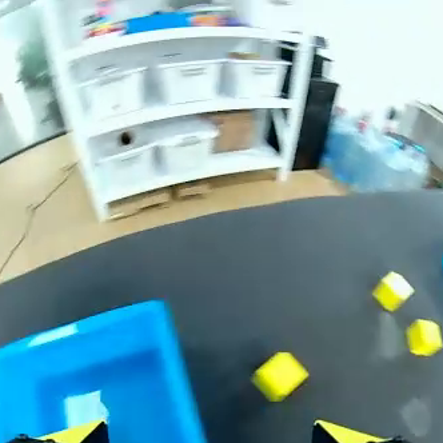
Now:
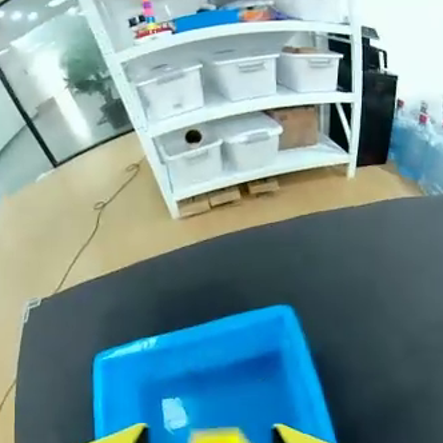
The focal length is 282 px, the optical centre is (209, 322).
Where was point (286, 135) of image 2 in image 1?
[221, 139]
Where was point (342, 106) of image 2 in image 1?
[280, 111]
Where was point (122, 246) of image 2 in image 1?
[51, 248]
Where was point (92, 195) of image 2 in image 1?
[27, 195]
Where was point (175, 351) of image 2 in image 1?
[61, 346]
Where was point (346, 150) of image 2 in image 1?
[278, 154]
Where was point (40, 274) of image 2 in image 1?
out of view
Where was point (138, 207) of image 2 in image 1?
[69, 208]
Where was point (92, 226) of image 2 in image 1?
[25, 227]
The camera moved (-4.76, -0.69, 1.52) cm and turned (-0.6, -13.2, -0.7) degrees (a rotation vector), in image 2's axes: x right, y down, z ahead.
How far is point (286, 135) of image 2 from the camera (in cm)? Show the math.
Same point in image 1: (221, 139)
Lens distortion: too large to triangulate
Estimated depth ≈ 125.8 cm
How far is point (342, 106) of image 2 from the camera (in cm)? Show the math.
Same point in image 1: (280, 111)
Lens distortion: too large to triangulate
Estimated depth ≈ 111.5 cm
